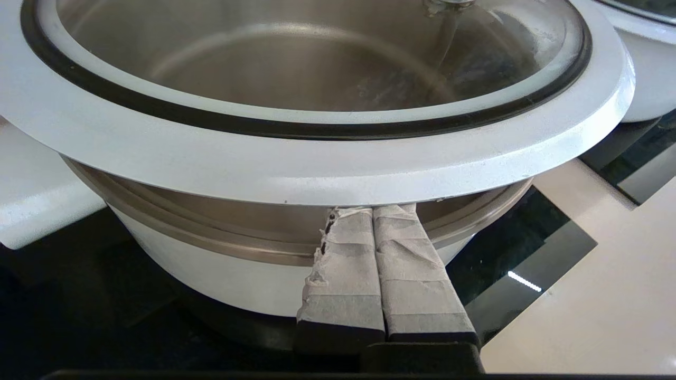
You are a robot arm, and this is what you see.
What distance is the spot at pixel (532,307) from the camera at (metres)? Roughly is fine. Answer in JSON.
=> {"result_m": 0.28}
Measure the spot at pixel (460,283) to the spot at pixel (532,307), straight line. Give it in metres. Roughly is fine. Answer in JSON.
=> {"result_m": 0.06}
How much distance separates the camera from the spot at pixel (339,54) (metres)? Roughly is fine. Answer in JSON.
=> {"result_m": 0.35}
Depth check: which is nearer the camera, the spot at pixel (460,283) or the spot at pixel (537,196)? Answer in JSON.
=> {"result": "spot at pixel (460,283)"}
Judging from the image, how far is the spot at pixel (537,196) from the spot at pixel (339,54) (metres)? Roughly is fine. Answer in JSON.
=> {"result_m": 0.25}
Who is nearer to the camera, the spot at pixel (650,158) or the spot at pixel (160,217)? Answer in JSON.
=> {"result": "spot at pixel (160,217)"}
